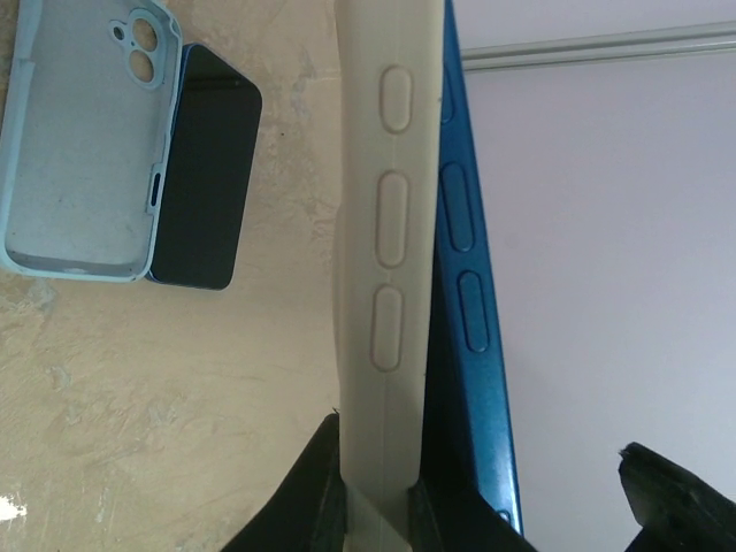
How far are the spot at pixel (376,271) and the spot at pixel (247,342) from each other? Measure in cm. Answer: 31.6 cm.
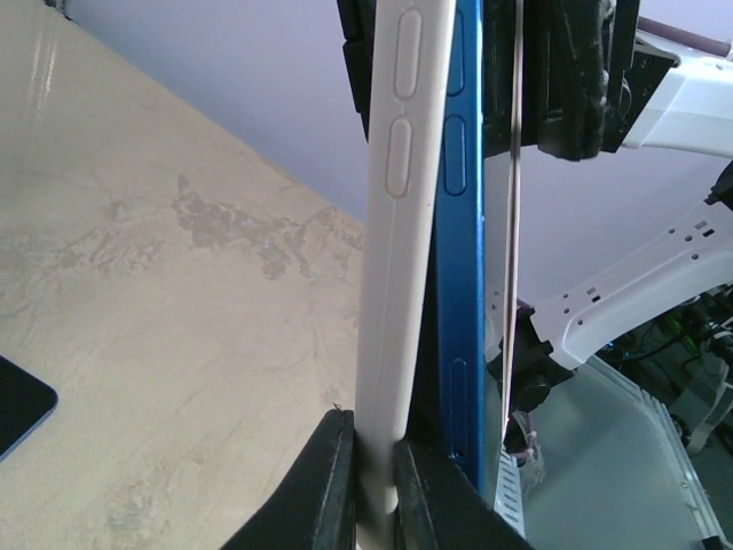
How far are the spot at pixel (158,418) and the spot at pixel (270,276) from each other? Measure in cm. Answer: 20.8 cm.
